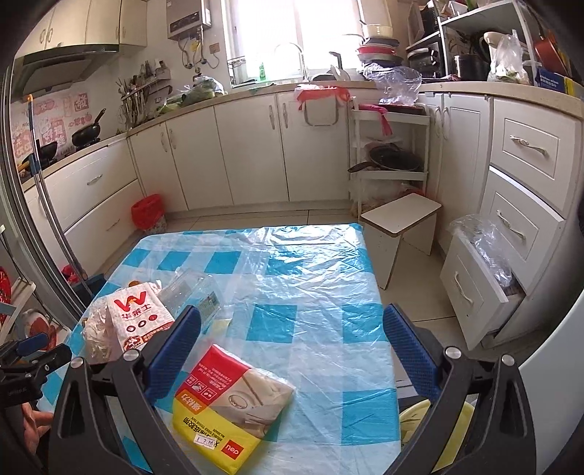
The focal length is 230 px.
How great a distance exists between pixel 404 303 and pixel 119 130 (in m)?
2.52

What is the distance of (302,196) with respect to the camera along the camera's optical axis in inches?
52.59

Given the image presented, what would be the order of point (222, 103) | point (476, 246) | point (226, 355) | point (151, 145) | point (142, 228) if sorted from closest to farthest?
point (226, 355) < point (476, 246) < point (222, 103) < point (151, 145) < point (142, 228)

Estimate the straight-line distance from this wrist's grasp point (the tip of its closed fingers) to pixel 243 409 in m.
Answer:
0.12

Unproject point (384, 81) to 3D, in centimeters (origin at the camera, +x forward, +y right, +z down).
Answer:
(74.6, 41.2, -73.3)

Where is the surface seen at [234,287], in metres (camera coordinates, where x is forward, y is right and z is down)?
(0.318, -0.084, 0.062)

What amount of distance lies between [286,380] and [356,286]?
156 millimetres

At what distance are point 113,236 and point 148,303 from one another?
1383 millimetres

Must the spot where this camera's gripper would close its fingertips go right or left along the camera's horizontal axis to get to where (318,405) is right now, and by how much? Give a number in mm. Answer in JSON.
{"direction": "right", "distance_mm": 24}

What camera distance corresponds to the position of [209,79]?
103.7 centimetres

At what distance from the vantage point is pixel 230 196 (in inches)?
54.82

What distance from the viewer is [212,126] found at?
3.704ft

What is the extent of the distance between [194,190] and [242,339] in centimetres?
138.0

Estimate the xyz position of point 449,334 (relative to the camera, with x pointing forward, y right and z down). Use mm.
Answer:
(590, 545, 308)

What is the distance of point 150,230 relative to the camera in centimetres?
133.5

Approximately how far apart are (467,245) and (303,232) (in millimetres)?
511

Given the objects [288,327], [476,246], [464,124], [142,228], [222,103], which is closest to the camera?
[288,327]

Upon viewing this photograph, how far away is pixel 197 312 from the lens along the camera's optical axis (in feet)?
0.35

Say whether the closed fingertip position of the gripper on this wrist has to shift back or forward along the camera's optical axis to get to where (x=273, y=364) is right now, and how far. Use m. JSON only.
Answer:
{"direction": "forward", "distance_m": 0.084}

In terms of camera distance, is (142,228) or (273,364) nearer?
(273,364)

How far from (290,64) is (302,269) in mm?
1697

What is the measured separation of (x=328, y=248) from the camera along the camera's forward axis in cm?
36.5

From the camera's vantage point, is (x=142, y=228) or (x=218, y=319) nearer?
(x=218, y=319)

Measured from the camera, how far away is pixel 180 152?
1.23m

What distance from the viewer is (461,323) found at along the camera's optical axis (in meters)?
0.52

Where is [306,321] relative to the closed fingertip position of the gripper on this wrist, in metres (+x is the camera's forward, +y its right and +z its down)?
(0.128, 0.016, 0.054)

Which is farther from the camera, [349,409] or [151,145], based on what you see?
[151,145]
